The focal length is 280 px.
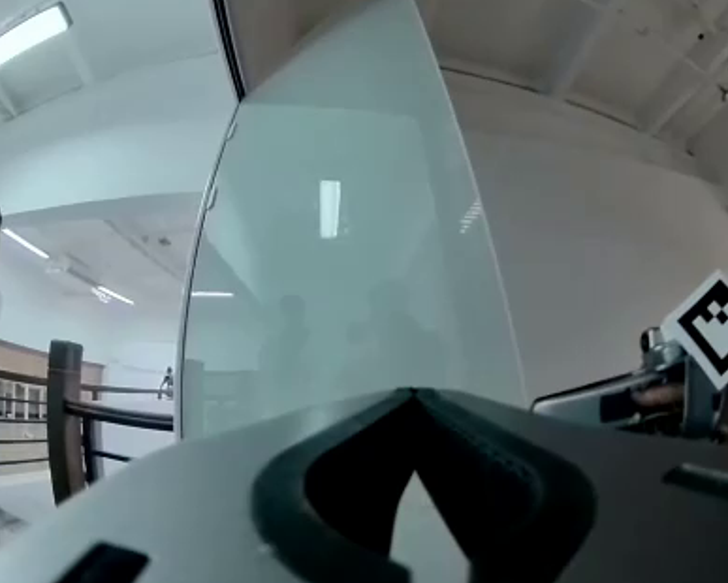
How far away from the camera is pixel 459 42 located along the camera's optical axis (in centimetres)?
171.6

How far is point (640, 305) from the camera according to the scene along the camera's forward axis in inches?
46.00

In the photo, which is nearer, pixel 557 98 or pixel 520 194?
pixel 520 194

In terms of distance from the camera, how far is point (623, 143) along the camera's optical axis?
182.3 centimetres

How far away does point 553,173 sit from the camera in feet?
4.669

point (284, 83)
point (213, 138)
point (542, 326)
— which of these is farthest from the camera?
point (213, 138)

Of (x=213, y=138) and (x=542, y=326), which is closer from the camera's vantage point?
(x=542, y=326)

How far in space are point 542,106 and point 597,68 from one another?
0.794m

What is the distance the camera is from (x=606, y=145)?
1766mm

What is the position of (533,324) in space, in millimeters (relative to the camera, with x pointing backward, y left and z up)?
(-1144, -755, -169)

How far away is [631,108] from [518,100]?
1.705 meters

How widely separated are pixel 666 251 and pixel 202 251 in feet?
8.625

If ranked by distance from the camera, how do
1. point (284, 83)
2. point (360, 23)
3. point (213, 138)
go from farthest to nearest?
point (213, 138) → point (284, 83) → point (360, 23)

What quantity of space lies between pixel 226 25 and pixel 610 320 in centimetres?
219.2

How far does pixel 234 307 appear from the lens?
2.446 ft

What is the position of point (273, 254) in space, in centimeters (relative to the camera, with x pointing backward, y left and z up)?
(-71.1, 22.9, 8.9)

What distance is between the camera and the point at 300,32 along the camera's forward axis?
1.765 meters

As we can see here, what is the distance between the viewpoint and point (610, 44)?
131.1 cm

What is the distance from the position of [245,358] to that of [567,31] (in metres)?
3.050

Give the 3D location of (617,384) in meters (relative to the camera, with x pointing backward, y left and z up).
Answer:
(-0.175, -0.202, -0.086)

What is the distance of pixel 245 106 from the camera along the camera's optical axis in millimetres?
1021

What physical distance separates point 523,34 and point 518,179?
1547 mm

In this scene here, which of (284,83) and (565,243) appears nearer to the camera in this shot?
(284,83)
